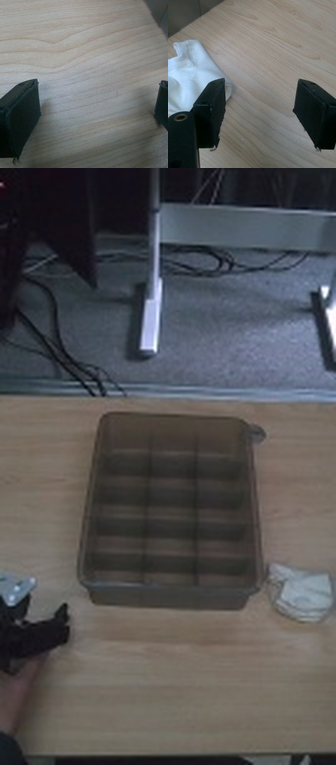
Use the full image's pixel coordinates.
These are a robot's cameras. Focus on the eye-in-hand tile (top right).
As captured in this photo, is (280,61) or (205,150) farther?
(280,61)

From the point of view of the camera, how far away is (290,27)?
0.845ft

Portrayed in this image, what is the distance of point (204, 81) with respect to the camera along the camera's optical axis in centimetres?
16.4

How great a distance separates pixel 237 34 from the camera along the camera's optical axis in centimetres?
23.2

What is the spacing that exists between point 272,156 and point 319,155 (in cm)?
5.7

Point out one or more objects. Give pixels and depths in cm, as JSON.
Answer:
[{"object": "white sock", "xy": [180, 84], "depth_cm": 15.7}]

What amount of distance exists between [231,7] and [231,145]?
0.217 metres

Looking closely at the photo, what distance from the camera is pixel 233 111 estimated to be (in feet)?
0.598

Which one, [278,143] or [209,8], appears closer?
[278,143]

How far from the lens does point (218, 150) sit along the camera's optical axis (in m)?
0.162

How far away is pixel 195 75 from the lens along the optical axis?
0.167 meters

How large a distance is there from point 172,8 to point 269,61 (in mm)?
143

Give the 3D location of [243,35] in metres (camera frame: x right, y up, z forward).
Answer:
(-0.013, 0.074, 0.233)

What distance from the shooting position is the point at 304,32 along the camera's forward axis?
0.258m

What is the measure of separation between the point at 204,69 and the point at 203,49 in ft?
0.112

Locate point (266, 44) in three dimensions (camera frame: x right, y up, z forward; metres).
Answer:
(0.023, 0.060, 0.234)

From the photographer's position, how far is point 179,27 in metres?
0.213

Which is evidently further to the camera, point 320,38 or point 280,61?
point 320,38
